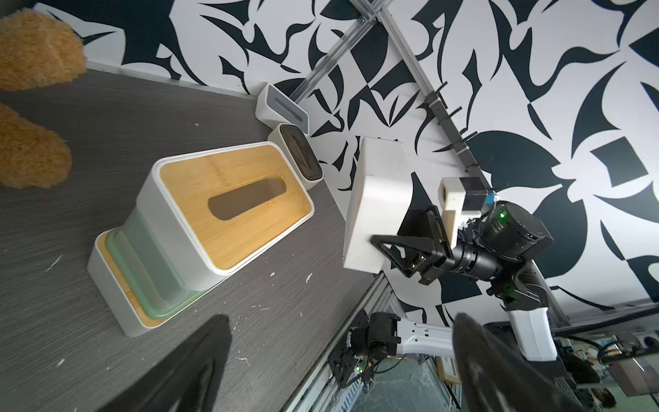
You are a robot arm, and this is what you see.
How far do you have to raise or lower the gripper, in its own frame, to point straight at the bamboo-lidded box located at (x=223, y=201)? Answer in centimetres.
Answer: Move the gripper 2.7 cm down.
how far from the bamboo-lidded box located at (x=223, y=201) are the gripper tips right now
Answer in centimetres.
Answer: 20.2 cm from the fingertips.
